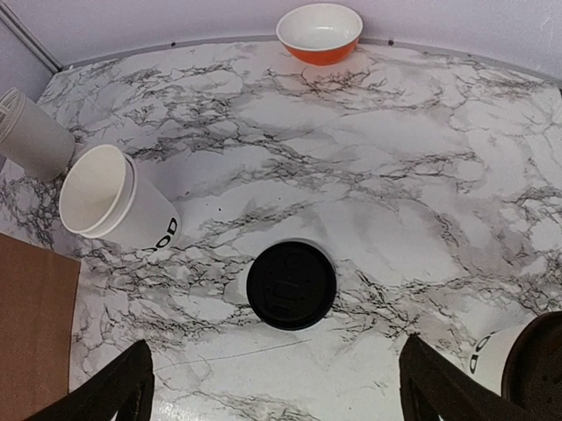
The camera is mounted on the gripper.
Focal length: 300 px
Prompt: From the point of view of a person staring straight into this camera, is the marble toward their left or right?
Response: left

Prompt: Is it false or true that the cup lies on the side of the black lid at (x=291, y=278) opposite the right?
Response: true

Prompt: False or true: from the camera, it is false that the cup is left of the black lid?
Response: false

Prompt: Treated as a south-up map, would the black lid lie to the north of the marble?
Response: yes

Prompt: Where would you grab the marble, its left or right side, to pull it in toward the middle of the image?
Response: left

